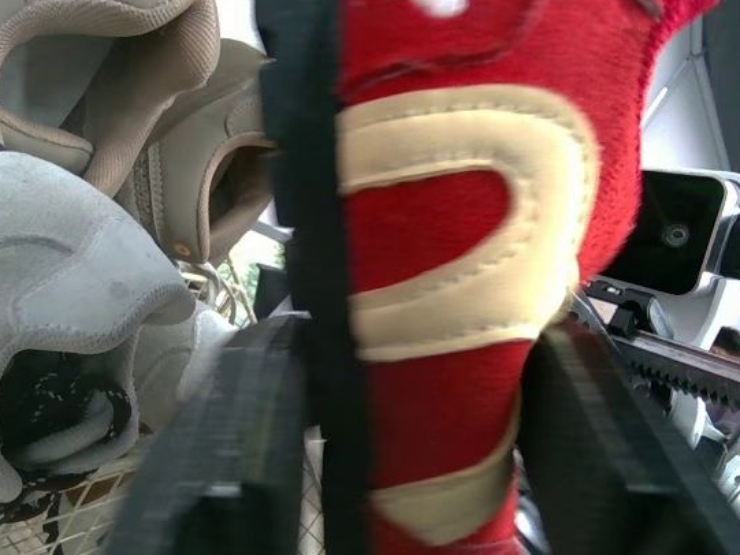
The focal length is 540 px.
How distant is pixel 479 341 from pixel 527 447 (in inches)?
0.74

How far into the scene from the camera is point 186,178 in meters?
0.24

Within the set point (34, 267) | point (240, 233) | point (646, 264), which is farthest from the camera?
point (240, 233)

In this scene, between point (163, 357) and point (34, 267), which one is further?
point (163, 357)

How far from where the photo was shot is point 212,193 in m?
0.28

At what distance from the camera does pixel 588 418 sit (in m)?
0.06

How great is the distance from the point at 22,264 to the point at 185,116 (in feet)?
0.44

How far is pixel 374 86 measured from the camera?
6.8cm

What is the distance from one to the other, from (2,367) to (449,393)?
0.11 m

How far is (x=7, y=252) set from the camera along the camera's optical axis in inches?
4.76

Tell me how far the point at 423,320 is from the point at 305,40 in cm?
4.1

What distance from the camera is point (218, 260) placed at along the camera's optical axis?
299mm

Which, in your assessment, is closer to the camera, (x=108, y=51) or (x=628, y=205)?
(x=628, y=205)

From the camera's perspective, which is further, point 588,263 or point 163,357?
point 163,357

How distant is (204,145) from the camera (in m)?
0.24

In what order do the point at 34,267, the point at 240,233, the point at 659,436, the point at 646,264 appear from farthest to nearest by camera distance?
the point at 240,233 → the point at 646,264 → the point at 34,267 → the point at 659,436

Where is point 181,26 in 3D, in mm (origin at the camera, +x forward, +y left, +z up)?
(179, 64, 85)

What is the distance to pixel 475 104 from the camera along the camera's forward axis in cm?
6.7

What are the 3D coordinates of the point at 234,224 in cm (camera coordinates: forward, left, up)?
(28.3, 7.2, 2.8)

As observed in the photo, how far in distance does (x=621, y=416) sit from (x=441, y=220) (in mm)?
32

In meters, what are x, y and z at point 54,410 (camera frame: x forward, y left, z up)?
(0.139, 0.085, -0.036)

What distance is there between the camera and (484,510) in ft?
0.28

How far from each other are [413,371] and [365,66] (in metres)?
0.04
